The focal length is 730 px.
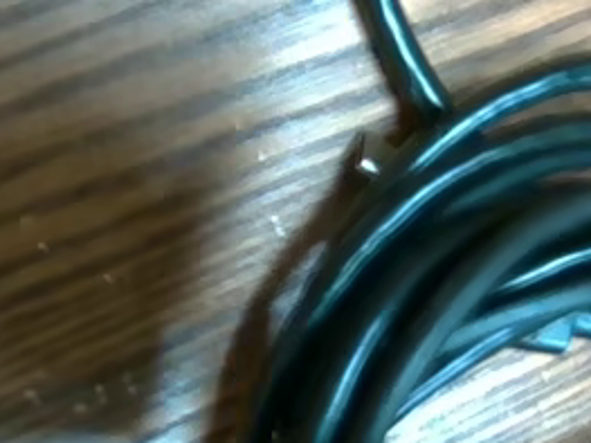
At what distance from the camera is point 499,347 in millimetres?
97

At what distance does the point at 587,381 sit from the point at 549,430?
0.01 metres

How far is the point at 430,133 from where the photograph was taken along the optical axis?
0.10 meters

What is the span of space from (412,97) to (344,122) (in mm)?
10

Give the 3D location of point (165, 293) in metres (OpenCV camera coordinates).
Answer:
(-0.018, 0.010, 0.104)

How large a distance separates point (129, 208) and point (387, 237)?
1.38 inches

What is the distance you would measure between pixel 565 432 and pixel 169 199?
84 mm

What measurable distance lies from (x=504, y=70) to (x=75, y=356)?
0.246ft

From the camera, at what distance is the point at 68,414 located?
10.4cm

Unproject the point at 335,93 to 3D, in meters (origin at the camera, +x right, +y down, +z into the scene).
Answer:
(0.006, -0.018, 0.104)

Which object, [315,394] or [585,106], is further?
[585,106]

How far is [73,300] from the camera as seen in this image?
0.10 m

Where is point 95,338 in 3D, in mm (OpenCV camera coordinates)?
(-28, 17, 103)

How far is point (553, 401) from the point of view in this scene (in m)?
0.13

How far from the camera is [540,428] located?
12.8 centimetres

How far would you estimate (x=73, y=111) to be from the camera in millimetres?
95

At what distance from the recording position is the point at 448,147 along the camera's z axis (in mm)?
101

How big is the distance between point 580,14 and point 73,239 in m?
0.08

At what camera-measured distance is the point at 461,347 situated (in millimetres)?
95
